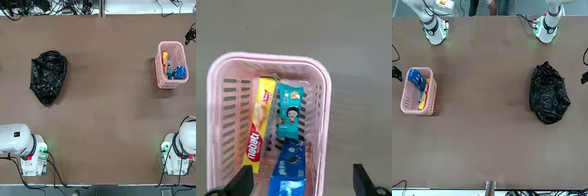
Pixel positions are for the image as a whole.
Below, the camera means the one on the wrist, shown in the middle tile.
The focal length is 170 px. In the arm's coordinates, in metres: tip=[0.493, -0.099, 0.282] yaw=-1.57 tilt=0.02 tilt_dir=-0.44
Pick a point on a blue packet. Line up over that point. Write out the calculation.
Blue packet: at (287, 178)
Spot straight below the gripper: (310, 117)
Offset right in the image ≈ -0.032 m
Offset up in the image ≈ -0.068 m
Image right, in the arm's axes = (cos(yaw), sin(yaw)) = (cos(-1.57), sin(-1.57)) = (0.001, -1.000)
Image up, in the arm's axes = (-sin(yaw), cos(yaw)) = (1.000, 0.001)
Move = offset right * image right + offset up * image up = -0.032 * (0.001, -1.000) + (-0.068) * (1.000, 0.001) = (-0.068, 0.032) m
Target = tip + move = (0.493, -0.099) + (-0.068, 0.032) = (0.425, -0.067) m
Length of the move = sqrt((-0.068)^2 + 0.032^2) = 0.075 m
Lined up before moving (within 0.02 m)? 0.075 >= 0.02, so no
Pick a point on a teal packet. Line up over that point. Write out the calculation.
Teal packet: at (289, 111)
Spot straight below the gripper: (310, 117)
Offset right in the image ≈ -0.046 m
Offset up in the image ≈ 0.020 m
Image right, in the arm's axes = (cos(yaw), sin(yaw)) = (cos(-1.57), sin(-1.57)) = (0.001, -1.000)
Image up, in the arm's axes = (-sin(yaw), cos(yaw)) = (1.000, 0.001)
Move = offset right * image right + offset up * image up = -0.046 * (0.001, -1.000) + 0.020 * (1.000, 0.001) = (0.020, 0.046) m
Target = tip + move = (0.493, -0.099) + (0.020, 0.046) = (0.513, -0.053) m
Length of the move = sqrt(0.020^2 + 0.046^2) = 0.050 m
Lined up before moving (within 0.02 m)? 0.050 >= 0.02, so no
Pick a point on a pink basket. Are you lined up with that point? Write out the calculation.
Pink basket: at (322, 114)
Spot straight below the gripper: (310, 117)
Offset right in the image ≈ 0.023 m
Offset up in the image ≈ 0.029 m
Image right, in the arm's axes = (cos(yaw), sin(yaw)) = (cos(-1.57), sin(-1.57)) = (0.001, -1.000)
Image up, in the arm's axes = (-sin(yaw), cos(yaw)) = (1.000, 0.001)
Move = offset right * image right + offset up * image up = 0.023 * (0.001, -1.000) + 0.029 * (1.000, 0.001) = (0.029, -0.023) m
Target = tip + move = (0.493, -0.099) + (0.029, -0.023) = (0.522, -0.122) m
Length of the move = sqrt(0.029^2 + (-0.023)^2) = 0.037 m
Lined up (within 0.02 m)? 0.037 >= 0.02, so no
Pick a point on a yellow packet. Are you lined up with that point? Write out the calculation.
Yellow packet: at (257, 136)
Spot straight below the gripper: (310, 117)
Offset right in the image ≈ -0.102 m
Offset up in the image ≈ -0.023 m
Image right, in the arm's axes = (cos(yaw), sin(yaw)) = (cos(-1.57), sin(-1.57)) = (0.001, -1.000)
Image up, in the arm's axes = (-sin(yaw), cos(yaw)) = (1.000, 0.001)
Move = offset right * image right + offset up * image up = -0.102 * (0.001, -1.000) + (-0.023) * (1.000, 0.001) = (-0.023, 0.102) m
Target = tip + move = (0.493, -0.099) + (-0.023, 0.102) = (0.470, 0.003) m
Length of the move = sqrt((-0.023)^2 + 0.102^2) = 0.105 m
Lined up (within 0.02 m)? 0.105 >= 0.02, so no
